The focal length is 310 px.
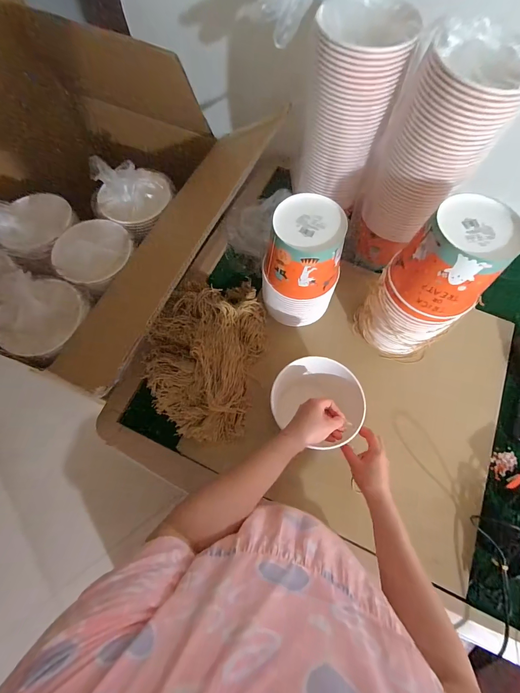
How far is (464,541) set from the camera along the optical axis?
592 mm

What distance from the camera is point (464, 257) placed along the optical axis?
445mm

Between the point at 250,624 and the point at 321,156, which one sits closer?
the point at 250,624

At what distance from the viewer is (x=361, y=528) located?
57.7cm

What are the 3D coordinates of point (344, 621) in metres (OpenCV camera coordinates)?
(0.079, 0.258, 0.291)

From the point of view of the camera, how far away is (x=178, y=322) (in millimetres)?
686

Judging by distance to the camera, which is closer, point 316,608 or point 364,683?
point 364,683

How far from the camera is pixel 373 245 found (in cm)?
73.9

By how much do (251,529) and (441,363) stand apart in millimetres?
660

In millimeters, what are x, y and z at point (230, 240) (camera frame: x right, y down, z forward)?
(-77, -276, 807)

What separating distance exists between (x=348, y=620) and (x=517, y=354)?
27.48 inches

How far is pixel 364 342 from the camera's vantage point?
28.18 inches

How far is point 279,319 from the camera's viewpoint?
0.739 m

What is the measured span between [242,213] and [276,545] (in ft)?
2.288

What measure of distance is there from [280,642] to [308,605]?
0.182 ft

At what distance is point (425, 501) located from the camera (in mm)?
624

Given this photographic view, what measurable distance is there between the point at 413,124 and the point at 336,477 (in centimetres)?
64.3

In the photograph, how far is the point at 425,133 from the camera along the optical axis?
19.85 inches

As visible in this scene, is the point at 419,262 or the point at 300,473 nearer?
the point at 419,262

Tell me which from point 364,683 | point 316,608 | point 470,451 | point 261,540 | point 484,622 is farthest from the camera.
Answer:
point 470,451

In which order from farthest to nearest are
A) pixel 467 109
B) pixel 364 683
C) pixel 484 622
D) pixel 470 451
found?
pixel 470 451 → pixel 484 622 → pixel 467 109 → pixel 364 683

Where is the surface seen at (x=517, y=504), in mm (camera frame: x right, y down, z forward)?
(479, 293, 578)

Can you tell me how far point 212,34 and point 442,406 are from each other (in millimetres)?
1078
